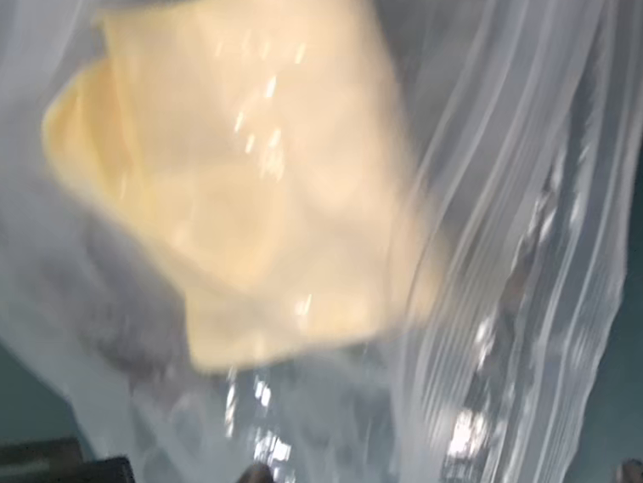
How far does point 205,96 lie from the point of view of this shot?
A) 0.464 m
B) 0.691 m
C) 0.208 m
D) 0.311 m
C
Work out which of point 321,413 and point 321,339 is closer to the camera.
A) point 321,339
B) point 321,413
A
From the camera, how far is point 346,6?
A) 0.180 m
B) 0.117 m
A
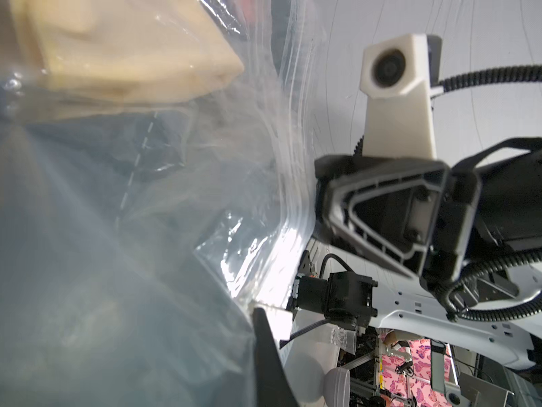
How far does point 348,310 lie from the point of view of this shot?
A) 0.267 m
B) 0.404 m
B
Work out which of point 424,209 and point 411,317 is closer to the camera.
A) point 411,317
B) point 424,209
B
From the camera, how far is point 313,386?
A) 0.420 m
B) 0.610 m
B
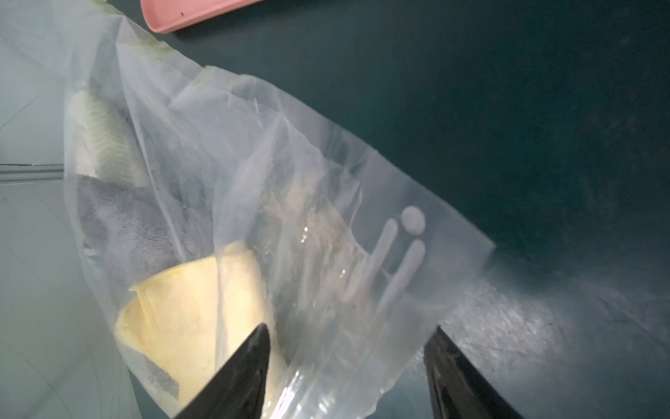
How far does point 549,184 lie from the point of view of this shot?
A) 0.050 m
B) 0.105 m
B
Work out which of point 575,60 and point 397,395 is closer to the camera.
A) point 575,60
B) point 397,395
A
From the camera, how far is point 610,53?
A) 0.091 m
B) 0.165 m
A
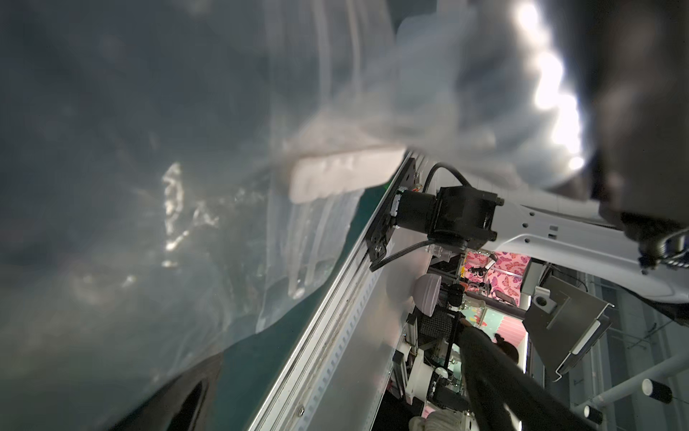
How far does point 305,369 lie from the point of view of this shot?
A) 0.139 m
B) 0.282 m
B
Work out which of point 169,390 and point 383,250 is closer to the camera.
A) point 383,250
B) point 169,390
B
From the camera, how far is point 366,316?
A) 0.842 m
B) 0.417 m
B
